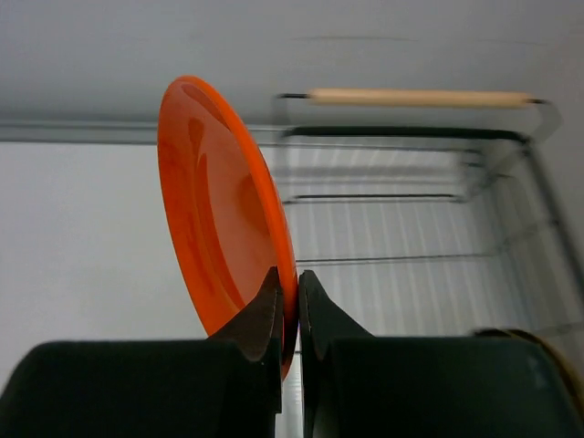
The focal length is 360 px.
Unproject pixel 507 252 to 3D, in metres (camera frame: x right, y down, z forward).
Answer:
(0.300, 0.042, 0.511)

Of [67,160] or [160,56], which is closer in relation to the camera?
[160,56]

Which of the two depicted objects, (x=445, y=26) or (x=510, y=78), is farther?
(x=510, y=78)

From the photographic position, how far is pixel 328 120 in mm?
570

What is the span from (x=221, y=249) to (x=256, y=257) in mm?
39

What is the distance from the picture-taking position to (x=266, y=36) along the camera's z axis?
466 millimetres

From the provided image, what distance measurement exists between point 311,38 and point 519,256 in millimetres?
415

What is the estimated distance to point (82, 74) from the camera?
1.657 feet

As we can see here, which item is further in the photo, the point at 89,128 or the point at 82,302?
the point at 89,128

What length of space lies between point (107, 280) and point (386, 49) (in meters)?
0.488

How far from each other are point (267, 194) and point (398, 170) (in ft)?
1.614

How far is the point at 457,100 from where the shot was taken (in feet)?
1.152

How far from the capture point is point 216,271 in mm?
217

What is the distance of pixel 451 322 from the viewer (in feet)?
1.572

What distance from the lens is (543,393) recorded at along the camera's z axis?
0.031m

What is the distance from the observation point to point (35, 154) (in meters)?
0.536

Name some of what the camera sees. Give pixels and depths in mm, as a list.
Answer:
- orange-red plate [220, 237]: 206 mm

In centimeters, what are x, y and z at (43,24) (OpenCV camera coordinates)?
(-31.5, -24.6, 43.8)
